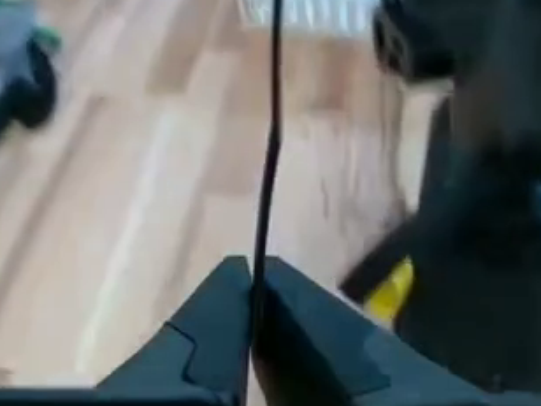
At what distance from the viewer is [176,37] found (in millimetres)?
516

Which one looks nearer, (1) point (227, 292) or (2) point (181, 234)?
(1) point (227, 292)

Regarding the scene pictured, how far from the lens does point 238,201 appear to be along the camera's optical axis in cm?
38.3

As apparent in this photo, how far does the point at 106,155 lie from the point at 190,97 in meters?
0.085

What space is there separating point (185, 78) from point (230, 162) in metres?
0.112

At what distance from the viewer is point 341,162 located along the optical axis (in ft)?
1.289

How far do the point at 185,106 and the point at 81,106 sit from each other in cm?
9.5

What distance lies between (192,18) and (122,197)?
0.220m

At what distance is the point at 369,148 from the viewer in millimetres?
398

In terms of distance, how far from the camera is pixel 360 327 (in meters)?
0.078

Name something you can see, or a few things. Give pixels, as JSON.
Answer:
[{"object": "thin black ziptie", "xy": [278, 79]}]

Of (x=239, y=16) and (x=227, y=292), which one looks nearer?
(x=227, y=292)

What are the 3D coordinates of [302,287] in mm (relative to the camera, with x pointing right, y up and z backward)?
(5, -13, -93)

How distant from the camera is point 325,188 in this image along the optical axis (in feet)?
1.247

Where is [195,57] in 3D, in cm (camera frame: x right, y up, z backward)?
(-6.6, 12.8, -49.1)

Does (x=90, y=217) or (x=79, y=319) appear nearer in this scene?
(x=79, y=319)

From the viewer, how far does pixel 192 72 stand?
479 mm

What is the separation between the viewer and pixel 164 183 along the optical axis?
401 mm
